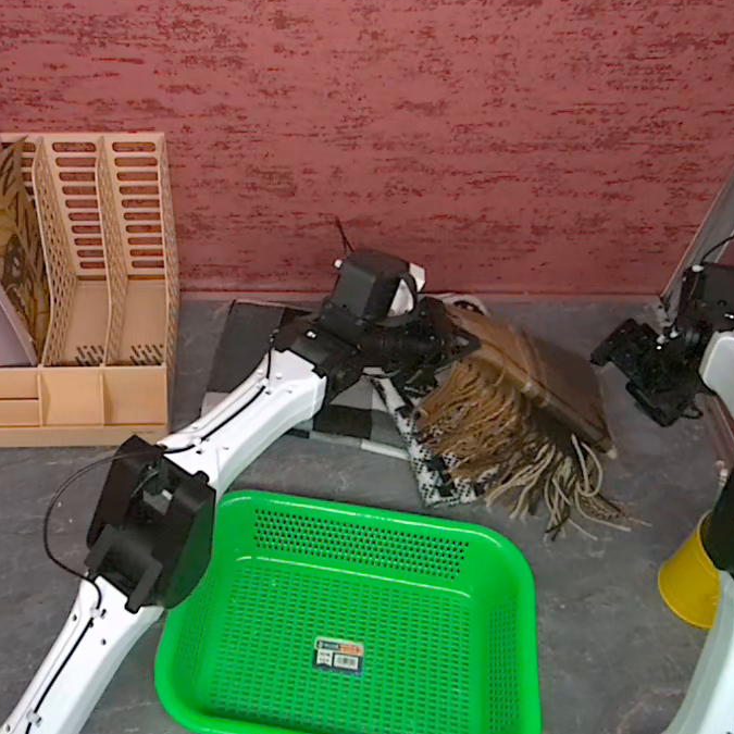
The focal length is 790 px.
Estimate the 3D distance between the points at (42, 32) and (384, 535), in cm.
71.3
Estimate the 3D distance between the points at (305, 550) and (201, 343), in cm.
37.8
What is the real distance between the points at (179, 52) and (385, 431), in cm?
54.3
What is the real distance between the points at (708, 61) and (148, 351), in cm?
82.2
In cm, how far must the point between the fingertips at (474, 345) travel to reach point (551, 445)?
15.8
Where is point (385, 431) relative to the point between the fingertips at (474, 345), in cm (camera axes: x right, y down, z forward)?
-9.0, 11.1, 10.9
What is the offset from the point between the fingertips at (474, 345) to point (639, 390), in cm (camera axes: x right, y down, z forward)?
19.9, 5.5, 0.4
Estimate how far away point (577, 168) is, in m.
1.08
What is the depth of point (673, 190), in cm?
112.1
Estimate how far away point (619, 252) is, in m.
1.21
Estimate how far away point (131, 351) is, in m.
1.15
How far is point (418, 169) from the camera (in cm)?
108.7
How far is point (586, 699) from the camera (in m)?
0.86
